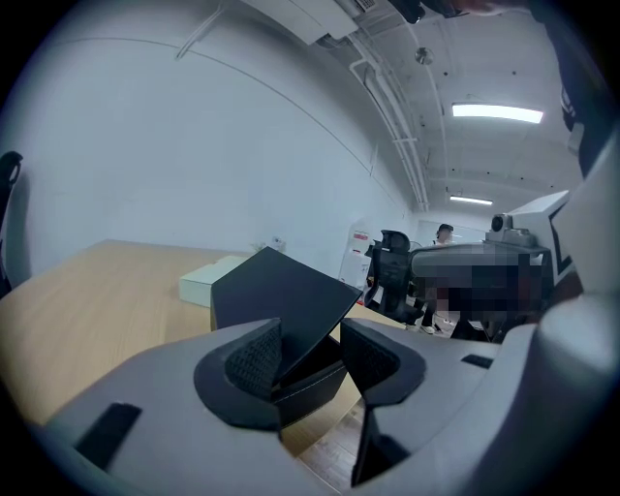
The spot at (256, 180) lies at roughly 0.98 m from the camera.
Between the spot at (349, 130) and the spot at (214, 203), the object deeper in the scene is the spot at (349, 130).
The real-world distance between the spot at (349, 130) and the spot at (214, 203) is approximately 1.77 m.
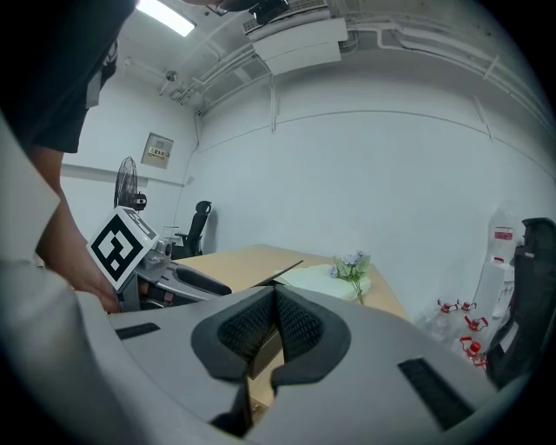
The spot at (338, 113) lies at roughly 1.00 m from the camera.
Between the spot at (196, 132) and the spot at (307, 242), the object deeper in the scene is the spot at (196, 132).
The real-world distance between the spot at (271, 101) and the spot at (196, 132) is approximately 1.73 m.
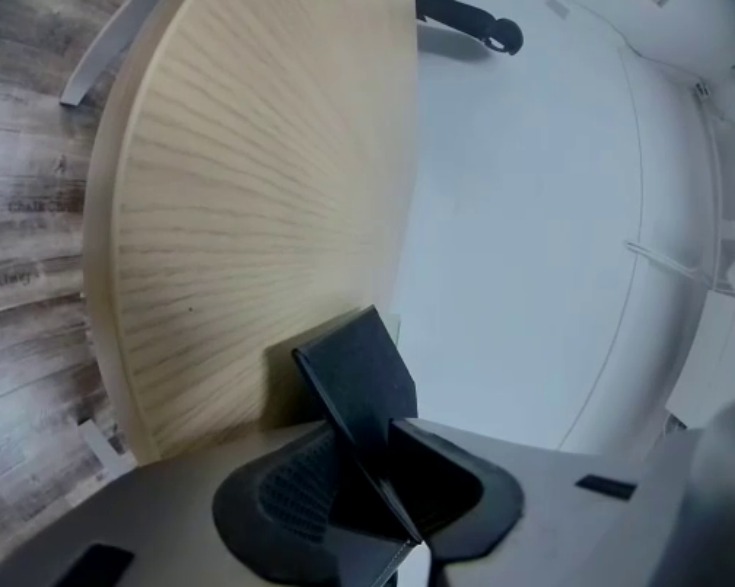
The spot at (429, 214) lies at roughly 1.00 m from the camera.
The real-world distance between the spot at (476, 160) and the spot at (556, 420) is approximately 1.56 m.
